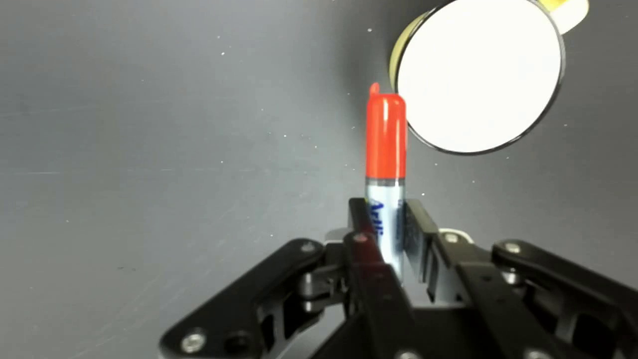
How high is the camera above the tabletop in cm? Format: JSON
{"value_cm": 32.0}
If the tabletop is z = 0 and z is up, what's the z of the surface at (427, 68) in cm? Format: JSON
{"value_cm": 9.1}
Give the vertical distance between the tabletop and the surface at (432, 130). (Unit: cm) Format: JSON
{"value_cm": 9.1}
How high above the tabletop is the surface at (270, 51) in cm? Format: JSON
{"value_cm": 0.0}
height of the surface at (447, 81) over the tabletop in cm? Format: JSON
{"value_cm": 9.2}
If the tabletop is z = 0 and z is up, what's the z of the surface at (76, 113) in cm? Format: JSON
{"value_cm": 0.0}
